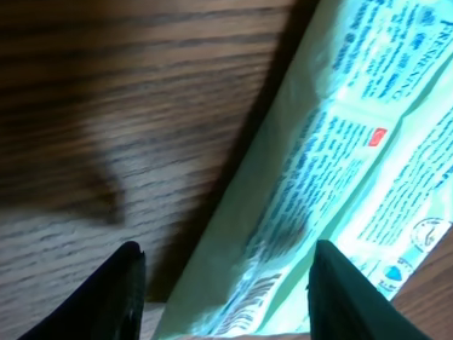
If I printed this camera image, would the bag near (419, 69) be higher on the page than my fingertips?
Yes.
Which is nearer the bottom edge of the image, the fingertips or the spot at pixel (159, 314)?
The spot at pixel (159, 314) is closer to the bottom edge than the fingertips.
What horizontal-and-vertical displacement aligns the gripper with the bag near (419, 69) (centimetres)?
Move 4.4 centimeters to the right and 4.5 centimeters up to align with the bag near (419, 69).
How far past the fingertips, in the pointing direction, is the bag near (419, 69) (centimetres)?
1.3 centimeters from the fingertips.
